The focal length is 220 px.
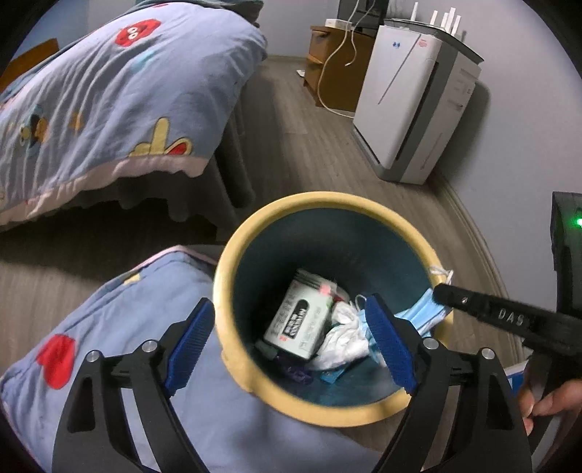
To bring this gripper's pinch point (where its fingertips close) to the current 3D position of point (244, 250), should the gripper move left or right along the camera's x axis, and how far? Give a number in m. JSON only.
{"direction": "left", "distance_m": 0.046}

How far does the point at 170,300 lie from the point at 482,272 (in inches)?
33.72

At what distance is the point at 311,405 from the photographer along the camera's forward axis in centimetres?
14.3

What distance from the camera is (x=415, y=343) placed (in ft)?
0.233

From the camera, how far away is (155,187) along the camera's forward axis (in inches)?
14.12

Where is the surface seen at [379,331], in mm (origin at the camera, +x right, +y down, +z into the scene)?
(41, 43, 94)

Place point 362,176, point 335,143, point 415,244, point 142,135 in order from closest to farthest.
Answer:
point 142,135, point 415,244, point 362,176, point 335,143

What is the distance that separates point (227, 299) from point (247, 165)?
61.3cm

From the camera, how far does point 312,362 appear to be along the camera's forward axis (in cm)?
33.6

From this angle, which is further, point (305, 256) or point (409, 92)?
point (409, 92)

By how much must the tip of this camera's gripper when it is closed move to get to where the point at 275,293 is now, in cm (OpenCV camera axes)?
(-2.6, 5.4, 24.2)

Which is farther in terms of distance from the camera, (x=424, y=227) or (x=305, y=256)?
(x=424, y=227)

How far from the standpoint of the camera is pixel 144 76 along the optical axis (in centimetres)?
15.6

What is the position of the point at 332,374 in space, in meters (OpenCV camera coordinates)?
(0.071, 0.230, 0.332)

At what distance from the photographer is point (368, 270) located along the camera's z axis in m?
0.344

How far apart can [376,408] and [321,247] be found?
0.786 feet

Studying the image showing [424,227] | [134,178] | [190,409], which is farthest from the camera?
[424,227]

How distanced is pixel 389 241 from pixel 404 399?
20.1 centimetres

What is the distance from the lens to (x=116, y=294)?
0.189 m

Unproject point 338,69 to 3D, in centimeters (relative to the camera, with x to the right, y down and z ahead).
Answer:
(24.9, -89.1, 89.8)

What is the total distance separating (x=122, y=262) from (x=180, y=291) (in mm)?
399

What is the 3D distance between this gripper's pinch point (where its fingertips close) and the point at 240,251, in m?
0.105

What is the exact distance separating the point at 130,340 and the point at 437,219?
0.890 metres

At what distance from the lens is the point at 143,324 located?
180 millimetres

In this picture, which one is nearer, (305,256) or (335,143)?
(305,256)

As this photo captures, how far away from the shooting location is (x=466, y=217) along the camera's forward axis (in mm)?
630

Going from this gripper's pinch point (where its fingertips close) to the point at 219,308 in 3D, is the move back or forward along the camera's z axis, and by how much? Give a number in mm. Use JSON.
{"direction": "forward", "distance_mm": 49}
